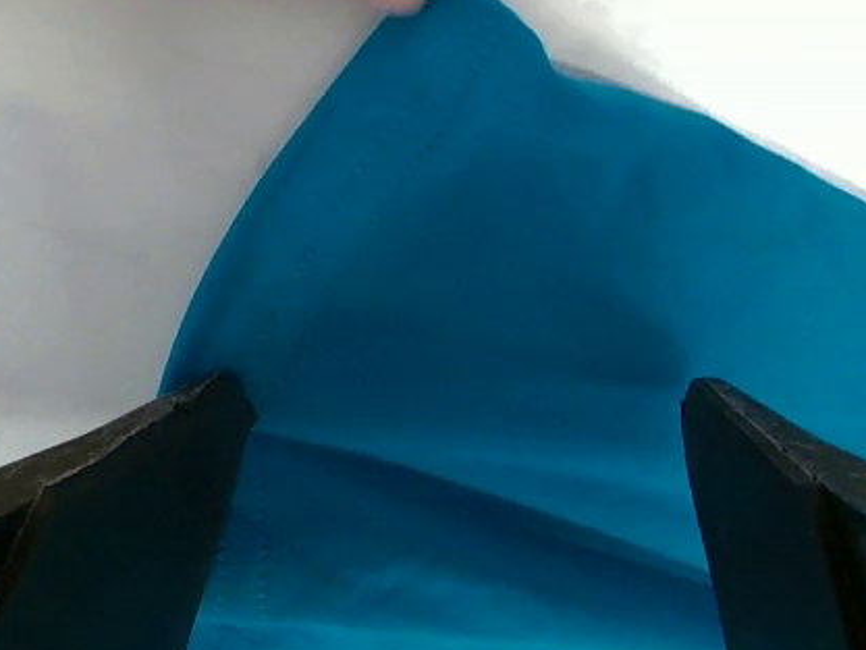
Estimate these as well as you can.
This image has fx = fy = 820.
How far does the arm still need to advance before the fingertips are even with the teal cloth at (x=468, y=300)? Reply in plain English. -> Ignoring sideways offset, the teal cloth at (x=468, y=300) is ahead of the fingertips along the approach axis by 0.8cm.
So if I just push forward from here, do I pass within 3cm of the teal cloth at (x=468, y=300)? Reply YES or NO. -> YES
